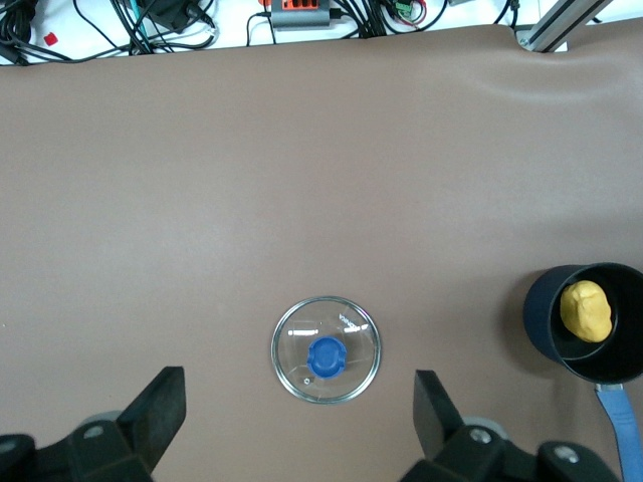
- How far back from the pot at (547, 326) is the point at (272, 179) along the optical axis?
Options: 0.052 m | 0.084 m | 0.135 m | 0.218 m
- 0.084 m
- the depth at the point at (89, 107)?
Options: 0.405 m | 0.256 m | 0.642 m
- 0.642 m
- What's the z-distance of the lid at (327, 348) from the camera?
Options: 0.338 m | 0.574 m
- 0.574 m
- Report the point-to-point distance between the point at (245, 262) and the pot at (547, 326).
Options: 0.323 m | 0.160 m | 0.460 m | 0.228 m
- 0.460 m
- Please report the distance between the lens and the point at (77, 37).
Options: 0.649 m | 0.329 m
- 0.649 m
